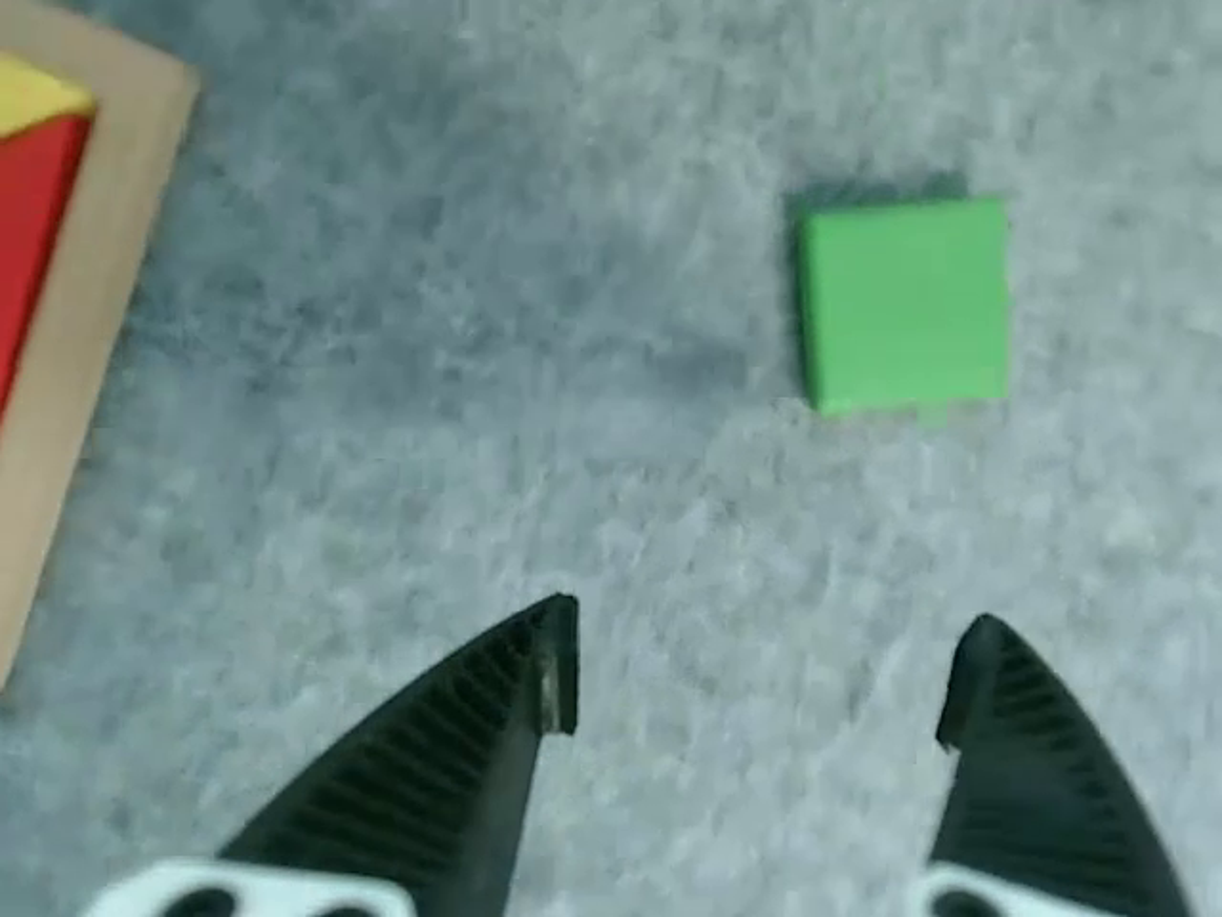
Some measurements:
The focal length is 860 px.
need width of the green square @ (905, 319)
Roughly 3.7 cm.

